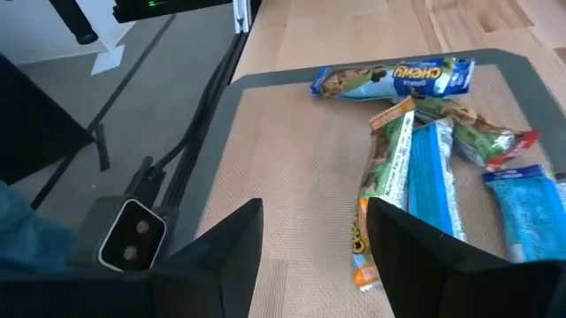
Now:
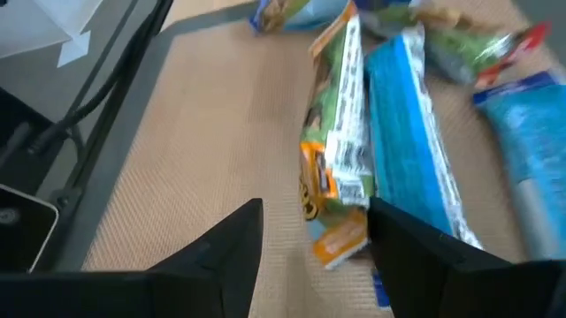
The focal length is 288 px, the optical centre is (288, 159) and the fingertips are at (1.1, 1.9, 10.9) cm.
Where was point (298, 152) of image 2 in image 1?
[355, 204]
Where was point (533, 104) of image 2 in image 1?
[525, 189]
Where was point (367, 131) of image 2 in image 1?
[407, 197]
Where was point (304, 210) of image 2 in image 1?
[353, 246]
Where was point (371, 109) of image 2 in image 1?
[410, 179]
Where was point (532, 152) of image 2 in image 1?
[523, 224]
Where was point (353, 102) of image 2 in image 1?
[400, 176]
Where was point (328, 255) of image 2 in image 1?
[363, 281]
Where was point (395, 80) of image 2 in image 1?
[428, 157]
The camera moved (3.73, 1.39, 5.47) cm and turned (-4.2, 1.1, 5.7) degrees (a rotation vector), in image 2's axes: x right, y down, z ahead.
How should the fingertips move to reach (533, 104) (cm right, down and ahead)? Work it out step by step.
Same point in image 1: (525, 189)
Lens distortion: small
With the camera's turn undone = (525, 189) rotated by (4.2, -1.1, -5.7) degrees = (516, 145)
Shift in y = 145 − 104 = 41 px
Pixels from centre = 145 − 159 = -14 px
Depth = (focal length × move down − pixels from centre × move ahead) / shift = (288 × 1.39 − (-14) × 5.47) / 41 = (400.32 − (-76.58)) / 41 = 476.9 / 41 = 11.6 cm
Right of the camera ≈ 10.0 cm
Down from the camera ≈ -2.3 cm
Offset = (right, down, depth) − fingertips = (10.0, -2.3, 11.6) − (1.1, 1.9, 10.9) = (8.9, -4.2, 0.7) cm
Between the fingers? no
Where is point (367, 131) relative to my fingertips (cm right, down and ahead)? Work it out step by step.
Same point in image 1: (407, 197)
Lens distortion: small
With the camera's turn undone = (407, 197) rotated by (4.2, -1.1, -5.7) degrees = (402, 164)
Shift in x = 402 − 367 = 35 px
Pixels from centre = 402 − 288 = 114 px
Depth = (focal length × move right − pixels from centre × move ahead) / shift = (288 × 3.73 − 114 × 5.47) / 35 = (1074.24 − 623.58) / 35 = 450.66 / 35 = 12.9 cm
Right of the camera = (x − centre x) × depth / focal length = (367 − 288) × 12.9 / 288 = 3.5 cm
Down from the camera = (y − centre y) × depth / focal length = (131 − 159) × 12.9 / 288 = -1.3 cm
Offset = (right, down, depth) − fingertips = (3.5, -1.3, 12.9) − (1.1, 1.9, 10.9) = (2.4, -3.2, 2.0) cm
Between the fingers? no
